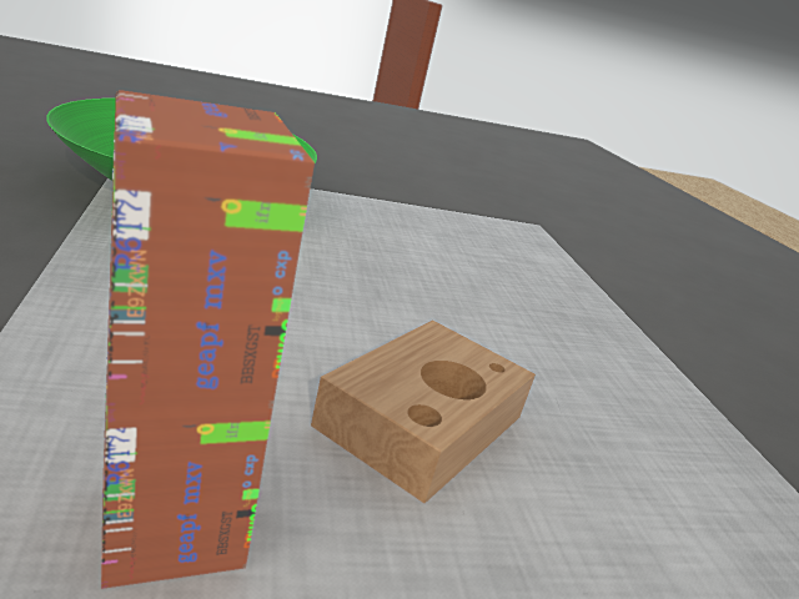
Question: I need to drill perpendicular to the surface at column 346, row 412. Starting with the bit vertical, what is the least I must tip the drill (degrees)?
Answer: 90

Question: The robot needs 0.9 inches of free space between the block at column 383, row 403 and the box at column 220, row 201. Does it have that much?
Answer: yes

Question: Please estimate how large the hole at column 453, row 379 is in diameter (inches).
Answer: 1.0

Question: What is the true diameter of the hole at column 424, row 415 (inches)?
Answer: 0.5

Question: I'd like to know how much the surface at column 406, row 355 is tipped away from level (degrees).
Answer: 0

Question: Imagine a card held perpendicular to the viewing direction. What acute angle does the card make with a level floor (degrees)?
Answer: 65

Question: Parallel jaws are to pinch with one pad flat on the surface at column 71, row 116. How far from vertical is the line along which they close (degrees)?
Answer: 48

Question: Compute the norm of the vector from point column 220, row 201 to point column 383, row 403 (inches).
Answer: 4.6

